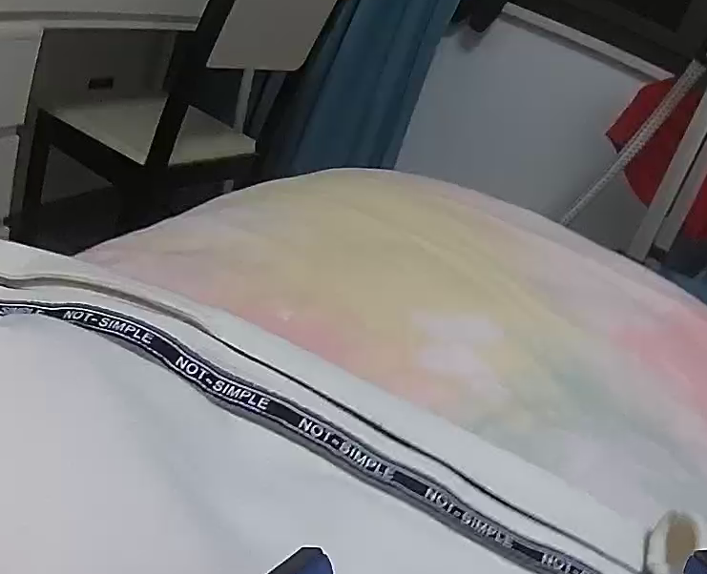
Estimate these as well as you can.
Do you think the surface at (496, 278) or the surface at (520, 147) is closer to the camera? The surface at (496, 278).
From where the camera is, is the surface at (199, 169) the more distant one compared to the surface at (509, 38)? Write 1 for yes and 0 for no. 0
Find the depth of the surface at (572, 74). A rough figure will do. 1.7 m.
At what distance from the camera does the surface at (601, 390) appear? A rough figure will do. 0.4 m.
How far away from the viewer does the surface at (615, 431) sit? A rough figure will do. 0.4 m.
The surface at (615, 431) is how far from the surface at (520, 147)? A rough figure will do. 1.5 m.
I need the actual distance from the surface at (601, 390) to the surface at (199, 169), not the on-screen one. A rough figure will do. 1.1 m.
